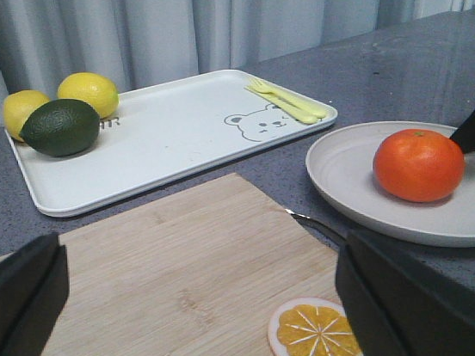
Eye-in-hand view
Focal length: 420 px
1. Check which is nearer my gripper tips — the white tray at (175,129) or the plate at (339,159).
the plate
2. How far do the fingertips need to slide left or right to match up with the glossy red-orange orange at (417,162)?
right: 18.8 centimeters
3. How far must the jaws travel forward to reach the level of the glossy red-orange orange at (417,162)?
24.1 centimeters
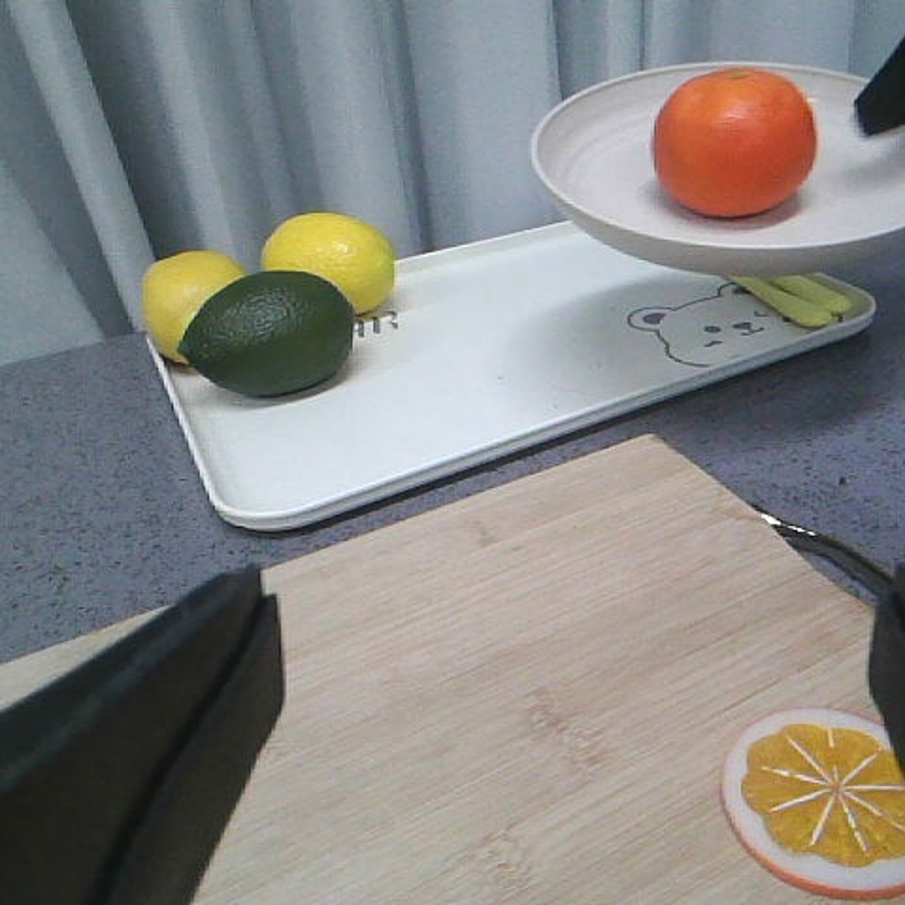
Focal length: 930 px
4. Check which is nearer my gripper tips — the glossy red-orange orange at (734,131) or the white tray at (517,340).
the glossy red-orange orange
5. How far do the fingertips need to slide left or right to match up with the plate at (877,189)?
right: 14.7 centimeters
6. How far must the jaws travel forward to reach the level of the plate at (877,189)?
34.7 centimeters
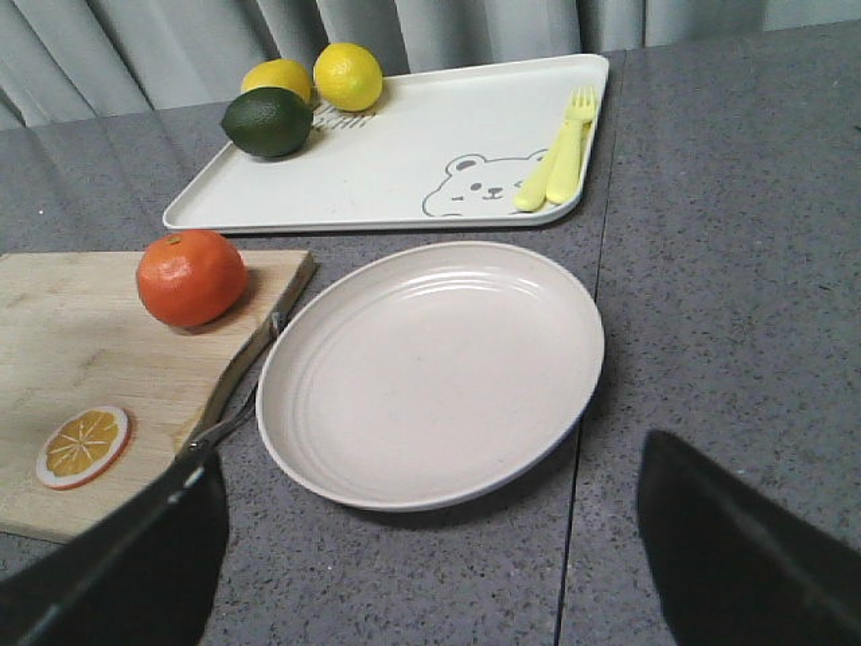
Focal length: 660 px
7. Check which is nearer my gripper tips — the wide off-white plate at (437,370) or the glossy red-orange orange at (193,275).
the wide off-white plate
